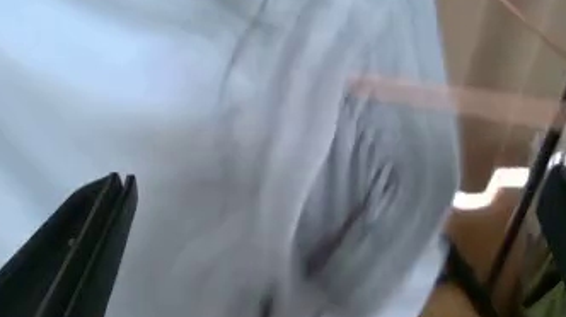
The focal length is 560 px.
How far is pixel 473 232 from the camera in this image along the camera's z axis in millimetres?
1412

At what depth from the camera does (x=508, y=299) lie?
1211 mm

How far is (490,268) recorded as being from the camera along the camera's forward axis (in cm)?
132.0

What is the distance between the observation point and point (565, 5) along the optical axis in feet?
3.755

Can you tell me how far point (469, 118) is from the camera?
49.36 inches

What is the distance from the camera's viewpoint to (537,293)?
0.919 meters

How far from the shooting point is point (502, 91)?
1.234 m

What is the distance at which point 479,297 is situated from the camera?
128.6 centimetres
